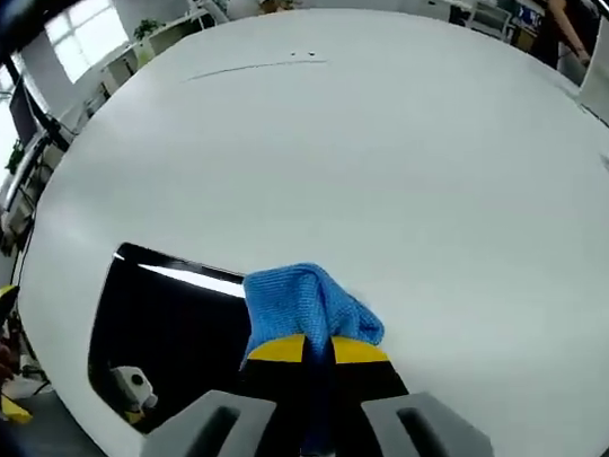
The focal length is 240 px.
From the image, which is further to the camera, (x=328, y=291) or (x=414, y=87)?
(x=414, y=87)

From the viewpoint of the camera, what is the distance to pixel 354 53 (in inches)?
12.31

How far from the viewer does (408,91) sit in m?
0.241

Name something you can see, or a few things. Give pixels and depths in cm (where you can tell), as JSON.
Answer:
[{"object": "mirror", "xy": [168, 328]}, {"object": "blue cloth", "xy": [303, 306], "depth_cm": 11.4}]

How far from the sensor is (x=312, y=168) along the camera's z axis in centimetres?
19.5

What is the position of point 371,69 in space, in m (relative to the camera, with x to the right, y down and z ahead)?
(0.097, -0.231, 0.277)

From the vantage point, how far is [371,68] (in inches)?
10.99

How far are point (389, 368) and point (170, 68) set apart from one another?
2.361 feet

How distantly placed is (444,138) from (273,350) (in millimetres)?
236

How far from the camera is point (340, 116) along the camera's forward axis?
0.225 metres

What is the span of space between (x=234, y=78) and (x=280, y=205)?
27.8 centimetres

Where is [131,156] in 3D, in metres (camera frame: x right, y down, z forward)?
(-0.248, -0.104, 0.261)

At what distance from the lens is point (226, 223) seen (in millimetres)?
181

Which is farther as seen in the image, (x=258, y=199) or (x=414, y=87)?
(x=414, y=87)

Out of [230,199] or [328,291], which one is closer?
[328,291]

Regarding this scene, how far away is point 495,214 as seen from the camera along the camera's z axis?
151mm

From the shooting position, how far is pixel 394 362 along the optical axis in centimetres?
11.9

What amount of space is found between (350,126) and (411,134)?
0.201 ft
